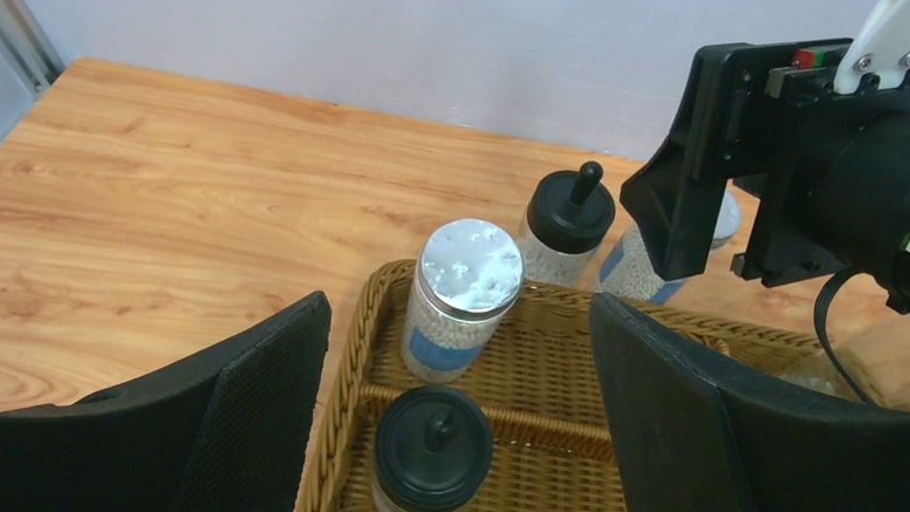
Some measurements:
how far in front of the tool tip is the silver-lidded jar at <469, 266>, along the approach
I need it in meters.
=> 0.079
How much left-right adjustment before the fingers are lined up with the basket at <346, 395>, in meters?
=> left: 0.075
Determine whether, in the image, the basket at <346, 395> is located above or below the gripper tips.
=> below
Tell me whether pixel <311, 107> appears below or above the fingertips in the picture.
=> above
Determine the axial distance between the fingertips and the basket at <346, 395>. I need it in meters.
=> 0.045
